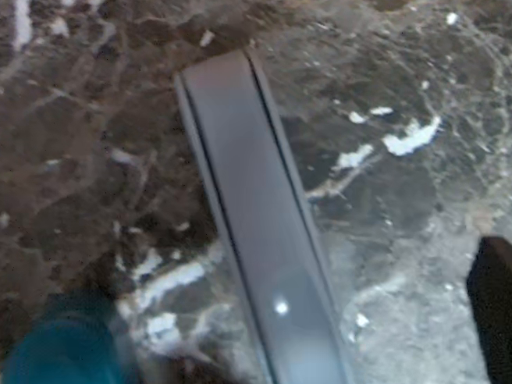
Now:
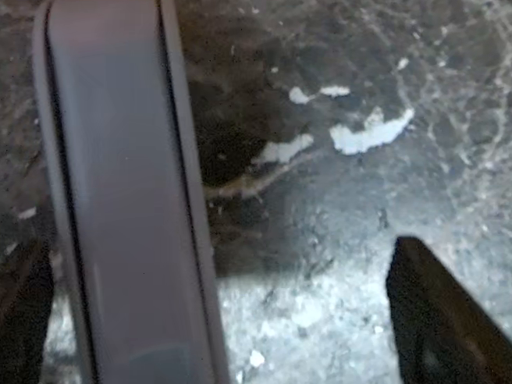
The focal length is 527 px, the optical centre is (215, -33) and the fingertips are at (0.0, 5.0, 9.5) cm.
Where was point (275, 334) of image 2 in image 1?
[371, 299]
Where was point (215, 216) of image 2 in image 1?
[314, 212]
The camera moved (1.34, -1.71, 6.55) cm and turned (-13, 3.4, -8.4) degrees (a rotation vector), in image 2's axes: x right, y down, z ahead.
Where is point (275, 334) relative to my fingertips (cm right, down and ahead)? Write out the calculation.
In image 1: (371, 299)
Lens distortion: small
Corrected for the turn = (371, 299) rotated by (13, -3.4, 8.4) degrees = (287, 162)
Shift in y = 162 − 334 = -172 px
Pixels from centre = 162 − (-33) = 195 px
Depth = (focal length × move down − pixels from centre × move ahead) / shift = (527 × (-1.71) − 195 × 6.55) / (-172) = (-901.17 − 1277.25) / (-172) = -2178.42 / (-172) = 12.7 cm
Right of the camera ≈ 1.4 cm
Down from the camera ≈ 8.3 cm
From the fingertips = (right, down, depth) − fingertips = (1.4, 8.3, 12.7) − (0.0, 5.0, 9.5) = (1.4, 3.3, 3.2) cm
Would the fingertips close on that exact spot? no
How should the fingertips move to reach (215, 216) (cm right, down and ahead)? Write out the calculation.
In image 1: (314, 212)
Lens distortion: small
Corrected for the turn = (314, 212) rotated by (13, -3.4, 8.4) degrees = (250, 86)
Shift in y = 86 − 216 = -130 px
Pixels from centre = 86 − (-33) = 119 px
Depth = (focal length × move down − pixels from centre × move ahead) / shift = (527 × (-1.71) − 119 × 6.55) / (-130) = (-901.17 − 779.45) / (-130) = -1680.62 / (-130) = 12.9 cm
Right of the camera ≈ 0.0 cm
Down from the camera ≈ 5.7 cm
From the fingertips = (right, down, depth) − fingertips = (0.0, 5.7, 12.9) − (0.0, 5.0, 9.5) = (0.0, 0.7, 3.4) cm
Would the fingertips close on that exact spot? no
